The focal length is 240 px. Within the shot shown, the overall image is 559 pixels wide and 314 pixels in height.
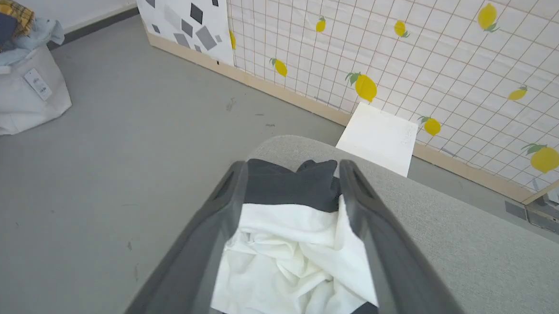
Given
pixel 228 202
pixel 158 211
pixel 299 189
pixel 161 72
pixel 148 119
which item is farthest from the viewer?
pixel 161 72

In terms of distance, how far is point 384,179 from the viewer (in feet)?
1.261

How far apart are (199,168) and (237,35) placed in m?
0.550

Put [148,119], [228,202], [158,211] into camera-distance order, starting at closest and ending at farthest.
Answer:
[228,202] → [158,211] → [148,119]

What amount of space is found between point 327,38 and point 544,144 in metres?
0.734

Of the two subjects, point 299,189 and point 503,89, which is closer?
point 299,189

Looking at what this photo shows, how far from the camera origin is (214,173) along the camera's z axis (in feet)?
2.637

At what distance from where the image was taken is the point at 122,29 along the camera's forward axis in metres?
1.383

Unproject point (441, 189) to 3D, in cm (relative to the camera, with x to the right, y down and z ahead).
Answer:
(58.3, 11.7, 82.5)

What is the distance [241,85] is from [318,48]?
0.446 m

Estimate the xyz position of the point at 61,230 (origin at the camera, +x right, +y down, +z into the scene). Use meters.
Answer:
(-0.624, 0.211, 0.659)

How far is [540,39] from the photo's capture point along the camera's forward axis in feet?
1.651

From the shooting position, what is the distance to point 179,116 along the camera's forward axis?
3.158 feet

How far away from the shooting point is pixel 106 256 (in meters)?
0.619

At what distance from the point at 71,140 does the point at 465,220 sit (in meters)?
1.177

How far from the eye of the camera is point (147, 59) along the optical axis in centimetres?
120.2

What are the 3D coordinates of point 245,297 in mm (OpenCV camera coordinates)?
(-34, 140, 234)

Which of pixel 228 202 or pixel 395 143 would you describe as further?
pixel 395 143

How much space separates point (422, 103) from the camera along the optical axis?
2.458 feet

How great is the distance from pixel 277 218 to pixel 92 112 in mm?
1080

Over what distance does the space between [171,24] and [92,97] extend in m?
0.475

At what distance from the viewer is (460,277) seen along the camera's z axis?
0.284 meters

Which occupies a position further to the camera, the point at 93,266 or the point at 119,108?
the point at 119,108
